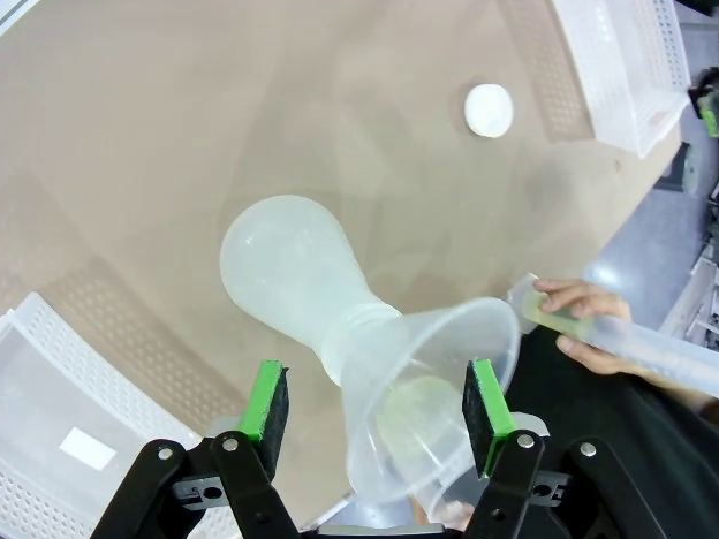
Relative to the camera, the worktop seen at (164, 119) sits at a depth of 27 cm.
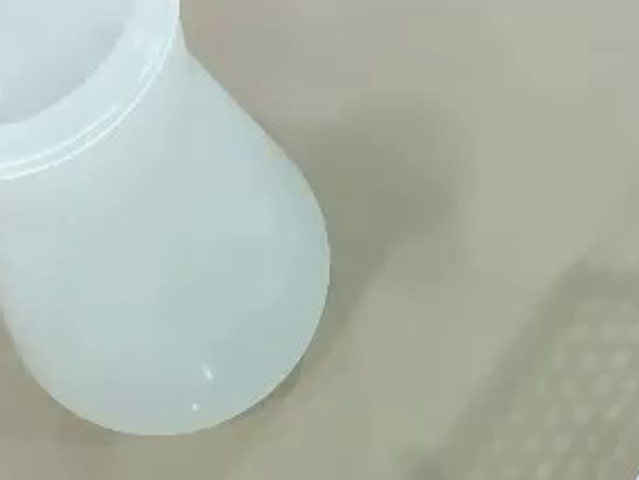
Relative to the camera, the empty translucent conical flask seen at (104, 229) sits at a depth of 14 cm.
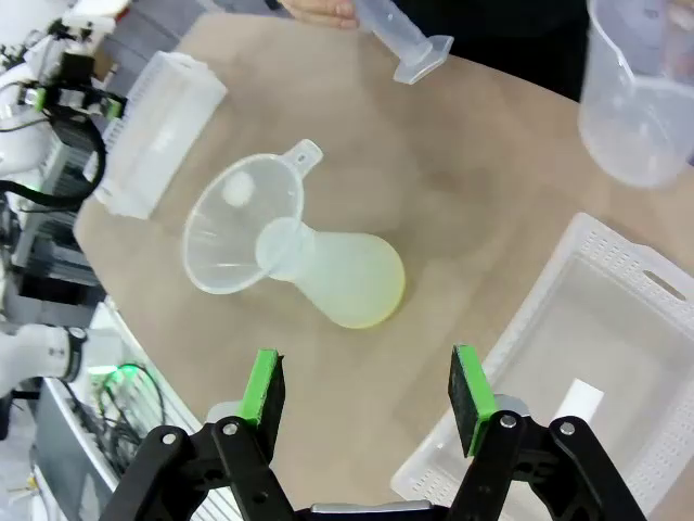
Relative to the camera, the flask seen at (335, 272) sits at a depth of 32 cm.
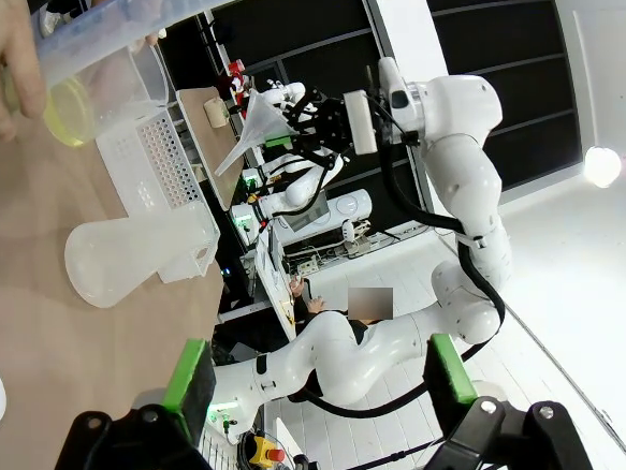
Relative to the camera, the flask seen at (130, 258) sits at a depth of 40 cm.
